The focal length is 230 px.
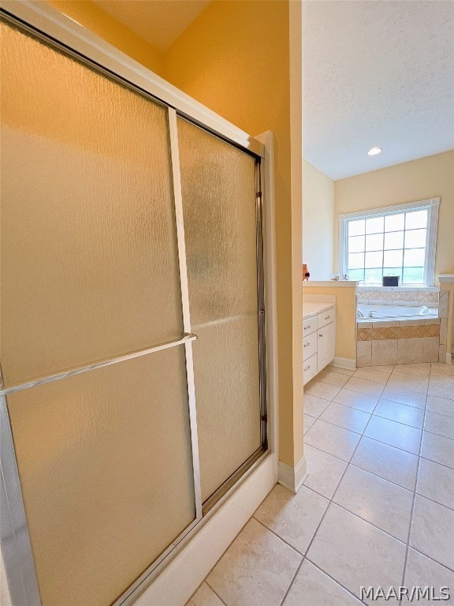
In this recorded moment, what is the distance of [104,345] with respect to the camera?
677mm

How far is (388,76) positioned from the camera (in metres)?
2.00

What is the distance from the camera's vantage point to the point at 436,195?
3.48 metres

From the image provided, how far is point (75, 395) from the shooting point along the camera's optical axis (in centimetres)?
63

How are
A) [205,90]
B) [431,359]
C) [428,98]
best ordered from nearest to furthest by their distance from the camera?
[205,90] → [428,98] → [431,359]

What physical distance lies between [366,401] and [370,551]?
1328 millimetres

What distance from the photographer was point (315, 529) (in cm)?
110

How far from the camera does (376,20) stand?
1556 mm

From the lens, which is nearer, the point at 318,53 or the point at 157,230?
the point at 157,230

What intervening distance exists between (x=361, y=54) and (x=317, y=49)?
0.36 m

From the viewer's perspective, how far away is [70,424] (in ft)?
2.04

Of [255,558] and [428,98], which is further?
[428,98]

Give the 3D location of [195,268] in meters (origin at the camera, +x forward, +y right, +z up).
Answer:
(0.93, -0.12, 0.14)

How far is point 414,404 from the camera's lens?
206 centimetres

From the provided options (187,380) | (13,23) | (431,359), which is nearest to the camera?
(13,23)

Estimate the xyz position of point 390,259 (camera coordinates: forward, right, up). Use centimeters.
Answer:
(409, 286, 75)

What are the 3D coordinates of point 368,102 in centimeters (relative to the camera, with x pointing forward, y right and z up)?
(231, 139, 198)

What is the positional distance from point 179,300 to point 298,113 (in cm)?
110

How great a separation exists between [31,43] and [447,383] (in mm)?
3569

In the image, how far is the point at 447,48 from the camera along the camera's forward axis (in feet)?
5.81

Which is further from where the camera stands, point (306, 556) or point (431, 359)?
point (431, 359)

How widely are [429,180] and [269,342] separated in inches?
163

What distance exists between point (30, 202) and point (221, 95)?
1274 mm
